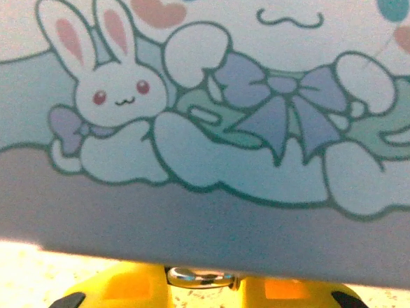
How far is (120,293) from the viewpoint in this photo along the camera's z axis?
0.062m

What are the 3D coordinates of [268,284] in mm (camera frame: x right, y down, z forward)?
(16, 33, 69)

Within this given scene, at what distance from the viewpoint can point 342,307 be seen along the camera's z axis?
0.057 metres

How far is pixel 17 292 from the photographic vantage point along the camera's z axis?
11.2 cm

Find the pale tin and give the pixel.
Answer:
(209, 130)

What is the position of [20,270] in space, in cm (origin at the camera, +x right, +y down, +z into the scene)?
(-7.9, 5.0, 11.4)

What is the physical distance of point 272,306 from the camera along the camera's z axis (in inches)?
2.26

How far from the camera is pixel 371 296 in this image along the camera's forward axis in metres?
0.113

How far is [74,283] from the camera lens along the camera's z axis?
0.113 m

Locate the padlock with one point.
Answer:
(202, 276)

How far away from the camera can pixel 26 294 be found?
0.368 feet

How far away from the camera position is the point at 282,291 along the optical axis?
0.208ft
